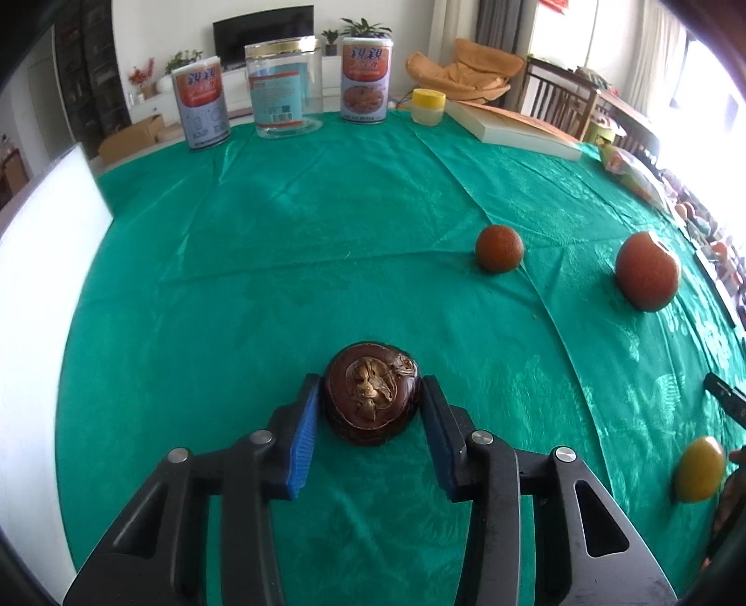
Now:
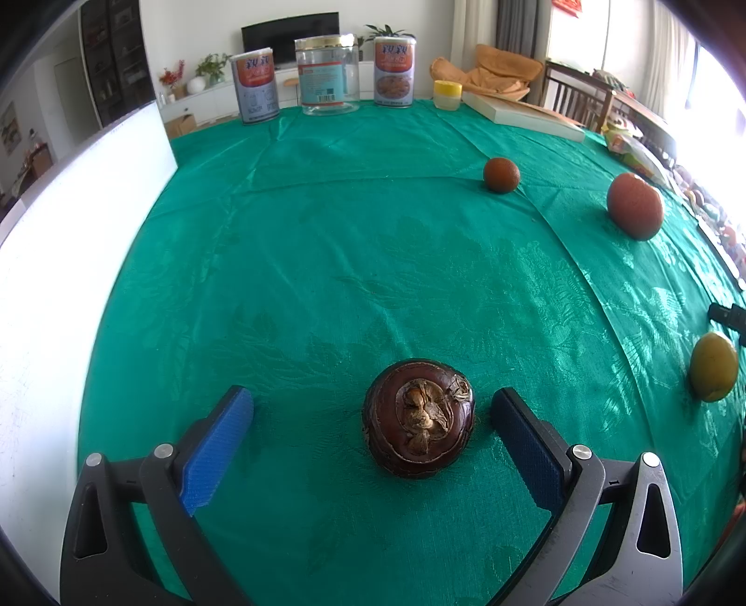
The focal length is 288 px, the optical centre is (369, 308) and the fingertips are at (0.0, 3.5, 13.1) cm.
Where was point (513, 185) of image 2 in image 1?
[514, 265]
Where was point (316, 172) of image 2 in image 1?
[258, 247]
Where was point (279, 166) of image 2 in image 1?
[214, 233]
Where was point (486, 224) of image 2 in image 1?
[476, 340]
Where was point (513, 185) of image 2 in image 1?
[514, 264]
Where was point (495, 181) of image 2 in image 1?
[491, 261]
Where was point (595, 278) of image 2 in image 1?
[597, 395]
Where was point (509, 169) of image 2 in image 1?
[510, 244]
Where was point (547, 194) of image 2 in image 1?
[550, 263]
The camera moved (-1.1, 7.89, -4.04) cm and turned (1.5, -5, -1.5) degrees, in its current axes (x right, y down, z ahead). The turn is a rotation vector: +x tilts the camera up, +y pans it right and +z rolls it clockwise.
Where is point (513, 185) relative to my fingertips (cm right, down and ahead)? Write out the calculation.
In image 1: (514, 265)
Lens distortion: too large to triangulate
Estimated depth ≈ 19.4 cm
Right of the camera ≈ 11.5 cm
Down from the camera ≈ -9.8 cm
From the fingertips = (right, down, depth) - fingertips = (11.5, -9.8, 19.4) - (0.0, 3.5, 13.1) = (11.5, -13.3, 6.3) cm
Would the fingertips close on that exact spot? no
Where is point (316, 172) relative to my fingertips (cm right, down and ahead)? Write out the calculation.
In image 1: (258, 247)
Lens distortion: too large to triangulate
Estimated depth ≈ 22.2 cm
Right of the camera ≈ -4.5 cm
Down from the camera ≈ -11.6 cm
From the fingertips = (right, down, depth) - fingertips = (-4.5, -11.6, 22.2) - (0.0, 3.5, 13.1) = (-4.5, -15.1, 9.1) cm
Would the fingertips close on that exact spot? no
